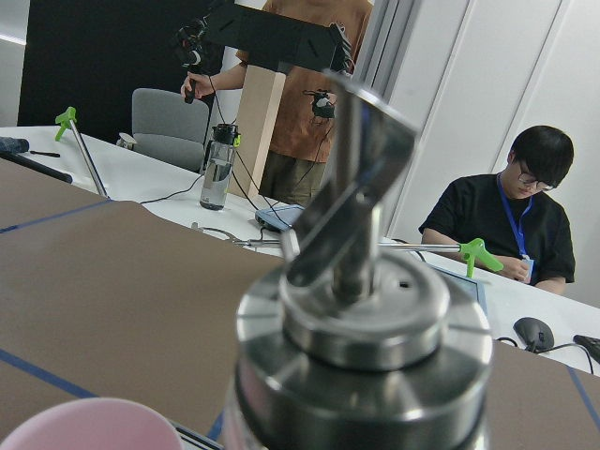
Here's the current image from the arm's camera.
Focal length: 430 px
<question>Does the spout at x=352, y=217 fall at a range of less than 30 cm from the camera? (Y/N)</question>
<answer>Y</answer>
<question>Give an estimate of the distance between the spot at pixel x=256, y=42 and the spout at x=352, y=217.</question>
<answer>124.0 cm</answer>
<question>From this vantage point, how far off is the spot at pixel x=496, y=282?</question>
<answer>124.0 cm</answer>
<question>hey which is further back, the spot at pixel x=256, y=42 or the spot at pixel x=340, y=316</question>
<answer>the spot at pixel x=256, y=42</answer>
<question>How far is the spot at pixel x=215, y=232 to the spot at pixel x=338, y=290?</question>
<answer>91.9 cm</answer>
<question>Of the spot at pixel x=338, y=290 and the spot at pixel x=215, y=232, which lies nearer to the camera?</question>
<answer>the spot at pixel x=338, y=290</answer>
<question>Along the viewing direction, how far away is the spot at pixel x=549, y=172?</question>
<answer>144.7 cm</answer>
